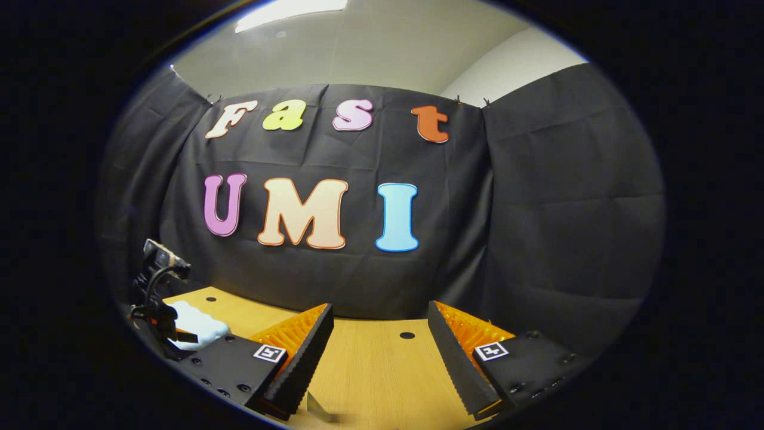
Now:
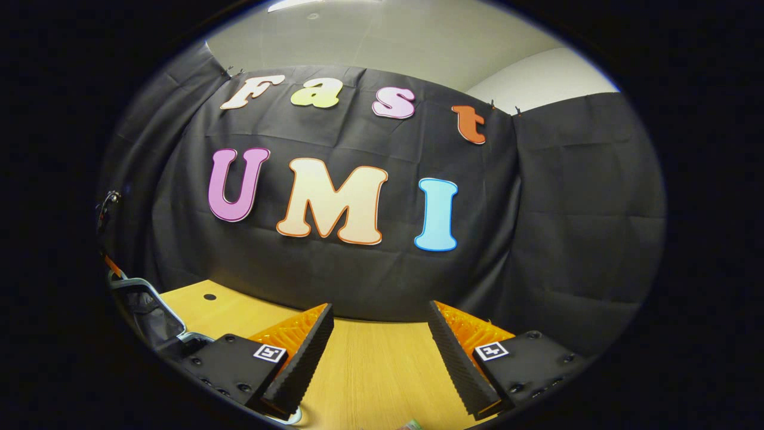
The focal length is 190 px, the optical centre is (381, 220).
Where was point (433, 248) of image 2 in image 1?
[395, 249]
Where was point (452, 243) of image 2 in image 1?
[414, 243]
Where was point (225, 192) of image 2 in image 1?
[216, 211]
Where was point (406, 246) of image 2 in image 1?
[369, 248]
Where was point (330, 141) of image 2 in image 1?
[297, 161]
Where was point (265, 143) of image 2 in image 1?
[244, 168]
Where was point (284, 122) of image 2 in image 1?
[258, 147]
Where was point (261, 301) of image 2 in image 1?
[252, 301]
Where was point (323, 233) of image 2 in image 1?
[295, 241]
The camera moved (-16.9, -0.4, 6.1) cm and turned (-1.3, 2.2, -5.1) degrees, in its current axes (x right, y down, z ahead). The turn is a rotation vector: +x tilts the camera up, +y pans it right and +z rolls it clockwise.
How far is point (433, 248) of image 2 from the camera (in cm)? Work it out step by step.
In image 1: (395, 249)
Lens distortion: small
With the camera's turn undone = (395, 249) rotated by (1.3, -2.2, 5.1) degrees = (385, 245)
Parallax in x = 385 - 433 = -48 px
Pixels from centre = 385 - 381 = 4 px
Depth = (focal length * move right - pixels from centre * move ahead) / parallax = (190 * (-16.9) - 4 * 6.1) / (-48) = (-3211 - 24.4) / (-48) = -3235.4 / (-48) = 67.4 cm
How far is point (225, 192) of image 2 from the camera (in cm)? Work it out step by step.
In image 1: (216, 211)
Lens distortion: too large to triangulate
Estimated depth ≈ 50.4 cm
